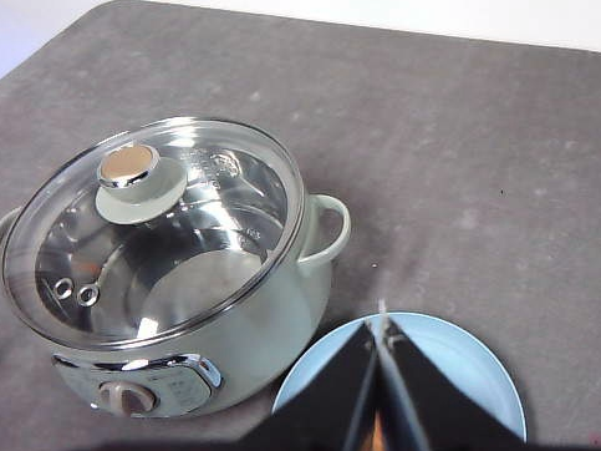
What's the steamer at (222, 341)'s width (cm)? Roughly 22.8 centimetres
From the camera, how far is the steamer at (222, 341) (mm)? Roughly 402 millimetres
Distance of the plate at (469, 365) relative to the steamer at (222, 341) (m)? Roughly 0.207 metres
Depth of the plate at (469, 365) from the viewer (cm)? Roughly 47.8 centimetres
